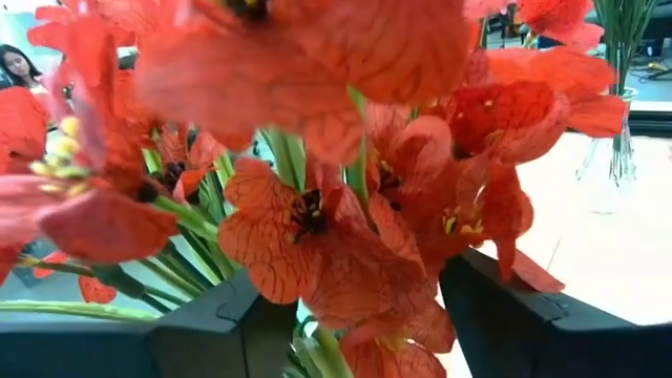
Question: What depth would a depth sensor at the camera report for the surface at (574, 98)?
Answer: 88 mm

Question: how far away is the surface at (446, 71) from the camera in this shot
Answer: 55 mm

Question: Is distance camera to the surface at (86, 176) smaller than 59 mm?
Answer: no

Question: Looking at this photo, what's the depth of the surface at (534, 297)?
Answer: 66 mm

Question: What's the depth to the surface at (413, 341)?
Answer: 86 mm

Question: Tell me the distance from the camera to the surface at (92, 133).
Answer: 82 mm

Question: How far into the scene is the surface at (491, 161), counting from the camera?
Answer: 81 mm

